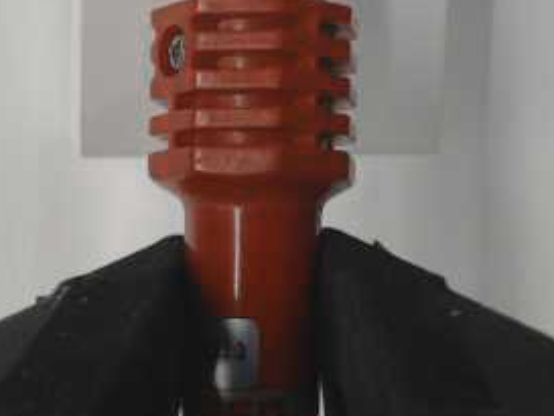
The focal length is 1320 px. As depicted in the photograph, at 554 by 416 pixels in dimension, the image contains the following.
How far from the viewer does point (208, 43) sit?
0.149 meters

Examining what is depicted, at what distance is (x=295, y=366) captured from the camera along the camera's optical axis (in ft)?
0.497

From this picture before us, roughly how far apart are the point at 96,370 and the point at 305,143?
0.057 metres

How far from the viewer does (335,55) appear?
153 millimetres

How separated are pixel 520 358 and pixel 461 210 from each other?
0.411 feet

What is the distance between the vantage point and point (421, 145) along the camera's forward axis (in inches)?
8.10

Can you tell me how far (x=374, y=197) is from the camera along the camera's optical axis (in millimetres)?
221

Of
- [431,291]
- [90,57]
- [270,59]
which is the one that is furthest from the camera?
[90,57]

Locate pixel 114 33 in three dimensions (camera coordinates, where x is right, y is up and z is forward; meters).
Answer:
(-0.024, 0.026, 0.194)

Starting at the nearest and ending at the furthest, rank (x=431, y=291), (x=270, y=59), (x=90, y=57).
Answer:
(x=431, y=291) < (x=270, y=59) < (x=90, y=57)

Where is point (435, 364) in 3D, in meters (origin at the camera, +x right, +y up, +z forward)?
(0.012, -0.012, 0.100)

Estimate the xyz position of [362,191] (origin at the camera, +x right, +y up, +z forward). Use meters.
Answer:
(0.014, 0.003, 0.221)

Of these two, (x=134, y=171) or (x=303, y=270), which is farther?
(x=134, y=171)

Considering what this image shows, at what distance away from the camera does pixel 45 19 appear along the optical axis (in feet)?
0.671

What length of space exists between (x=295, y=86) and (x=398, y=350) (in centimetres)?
5.2

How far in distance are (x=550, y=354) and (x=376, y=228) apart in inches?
4.75

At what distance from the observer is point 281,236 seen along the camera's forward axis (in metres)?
0.151

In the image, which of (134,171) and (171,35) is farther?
(134,171)

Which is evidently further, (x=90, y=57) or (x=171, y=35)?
(x=90, y=57)

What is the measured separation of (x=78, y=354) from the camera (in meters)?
0.103

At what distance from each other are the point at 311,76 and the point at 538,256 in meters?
0.093

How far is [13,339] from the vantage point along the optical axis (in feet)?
0.350

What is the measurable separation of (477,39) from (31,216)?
0.079 meters
